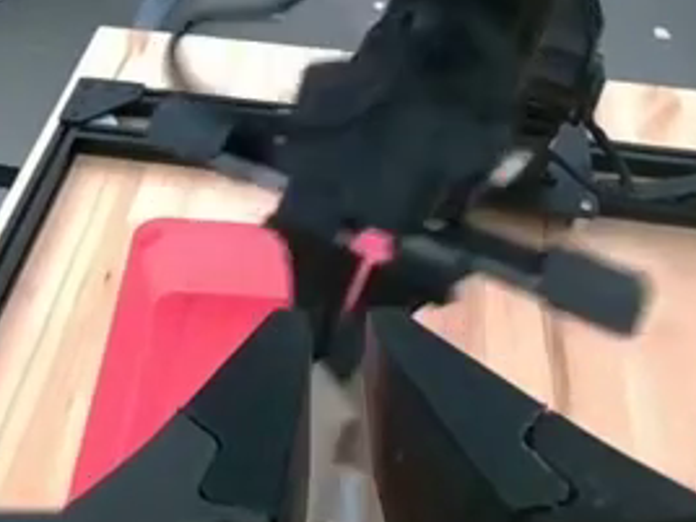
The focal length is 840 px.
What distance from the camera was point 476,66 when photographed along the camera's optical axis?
279mm

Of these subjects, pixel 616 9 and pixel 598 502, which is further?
pixel 616 9

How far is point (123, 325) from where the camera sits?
54.5cm

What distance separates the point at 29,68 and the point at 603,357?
75.47 inches

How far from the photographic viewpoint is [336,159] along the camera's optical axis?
28.6 cm

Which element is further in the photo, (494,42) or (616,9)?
(616,9)

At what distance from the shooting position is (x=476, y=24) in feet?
0.903

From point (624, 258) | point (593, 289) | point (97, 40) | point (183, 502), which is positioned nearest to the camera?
point (183, 502)

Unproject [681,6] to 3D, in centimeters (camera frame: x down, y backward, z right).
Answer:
(-76.5, -257.2, 99.2)

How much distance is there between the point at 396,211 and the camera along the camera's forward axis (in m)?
0.282

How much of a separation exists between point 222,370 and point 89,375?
1.647 feet

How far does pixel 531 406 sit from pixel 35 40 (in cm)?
238.3

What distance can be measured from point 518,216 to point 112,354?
1.118ft

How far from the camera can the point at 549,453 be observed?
7.1 cm

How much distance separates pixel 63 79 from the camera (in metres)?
2.102

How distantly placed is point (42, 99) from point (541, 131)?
5.574 ft

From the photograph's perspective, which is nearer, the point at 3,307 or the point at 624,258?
the point at 3,307

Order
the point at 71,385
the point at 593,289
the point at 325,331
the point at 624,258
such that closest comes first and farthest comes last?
1. the point at 593,289
2. the point at 325,331
3. the point at 71,385
4. the point at 624,258

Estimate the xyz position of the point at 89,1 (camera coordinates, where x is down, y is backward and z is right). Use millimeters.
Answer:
(-756, -2345, -754)

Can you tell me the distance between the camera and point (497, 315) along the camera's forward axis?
0.625m

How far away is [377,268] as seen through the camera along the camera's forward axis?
0.291m

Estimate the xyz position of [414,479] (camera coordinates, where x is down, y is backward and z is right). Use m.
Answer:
(0.022, -0.087, 0.006)
